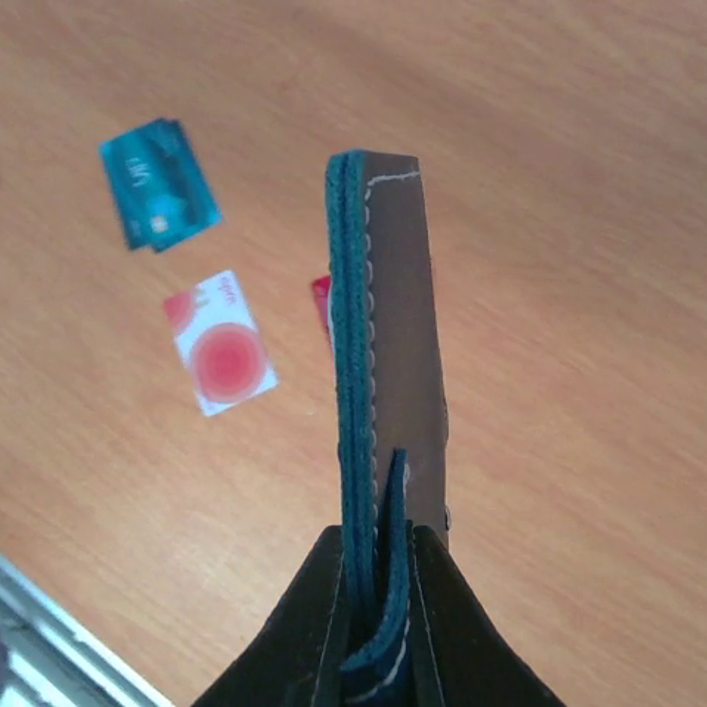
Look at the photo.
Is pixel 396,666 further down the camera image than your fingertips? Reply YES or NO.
YES
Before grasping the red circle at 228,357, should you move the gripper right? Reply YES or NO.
NO
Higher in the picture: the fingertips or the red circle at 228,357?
The red circle at 228,357
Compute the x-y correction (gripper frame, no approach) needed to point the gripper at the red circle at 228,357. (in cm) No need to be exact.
10 cm left, then 10 cm down
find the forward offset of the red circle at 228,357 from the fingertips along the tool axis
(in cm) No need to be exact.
Approx. 27 cm
